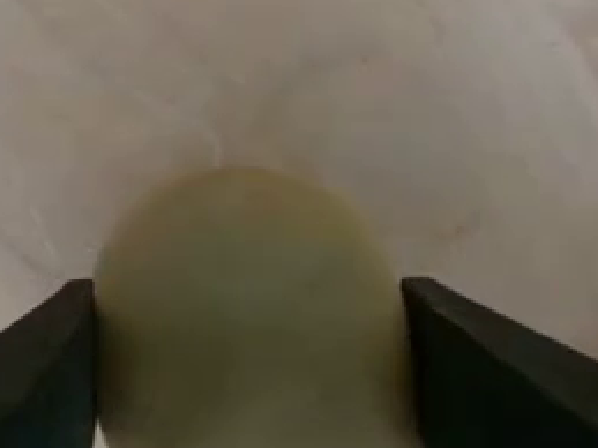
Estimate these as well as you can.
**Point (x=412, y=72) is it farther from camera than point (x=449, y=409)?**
Yes.

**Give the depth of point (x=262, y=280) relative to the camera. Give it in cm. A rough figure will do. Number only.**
10

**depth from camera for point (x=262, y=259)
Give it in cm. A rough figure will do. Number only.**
10

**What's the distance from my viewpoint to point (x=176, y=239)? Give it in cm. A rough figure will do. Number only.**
10

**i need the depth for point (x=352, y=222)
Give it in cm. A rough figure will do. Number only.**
11

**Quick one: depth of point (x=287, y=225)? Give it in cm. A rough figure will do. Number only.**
10

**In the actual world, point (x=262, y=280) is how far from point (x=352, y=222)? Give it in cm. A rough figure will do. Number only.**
2

